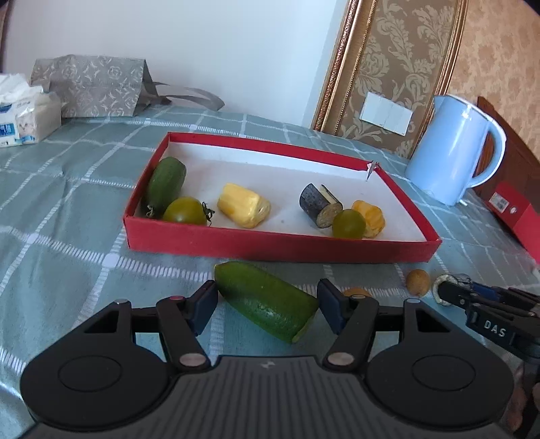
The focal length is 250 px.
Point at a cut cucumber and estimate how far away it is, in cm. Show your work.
Pixel: (270, 302)
Endpoints: (249, 319), (272, 275)
Size in the image = sqrt((272 - 249)^2 + (319 - 275)^2) = 50 px
Actual size: about 2.9 cm
Distance from the camera = focal length * actual size / size in the image = 250 * 2.9 / 50 = 14.5 cm
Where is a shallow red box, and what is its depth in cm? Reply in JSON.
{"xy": [270, 241], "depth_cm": 18.7}
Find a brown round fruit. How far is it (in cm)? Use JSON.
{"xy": [419, 282], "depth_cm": 20.4}
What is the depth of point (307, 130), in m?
0.58
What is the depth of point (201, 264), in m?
0.19
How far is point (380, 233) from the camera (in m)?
0.28
